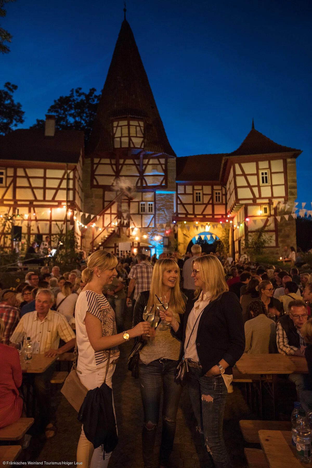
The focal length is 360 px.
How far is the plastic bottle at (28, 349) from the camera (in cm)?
407.4
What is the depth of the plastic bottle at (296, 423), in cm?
242.4
